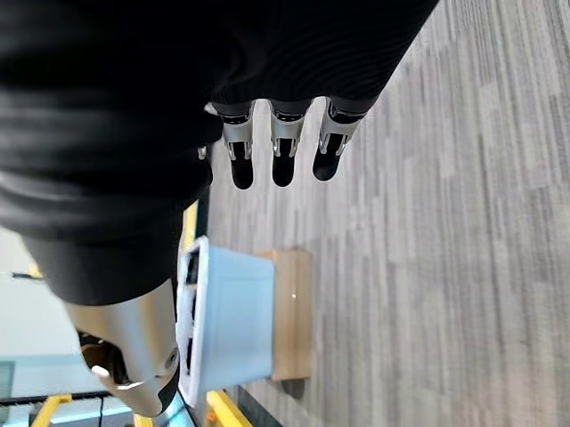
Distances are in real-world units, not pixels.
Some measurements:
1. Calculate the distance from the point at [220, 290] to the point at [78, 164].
About 0.819m.
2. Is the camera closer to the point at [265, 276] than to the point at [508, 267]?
No.
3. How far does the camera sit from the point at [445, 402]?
About 0.574m.
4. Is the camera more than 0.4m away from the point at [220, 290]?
Yes.
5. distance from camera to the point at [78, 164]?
About 0.050m.
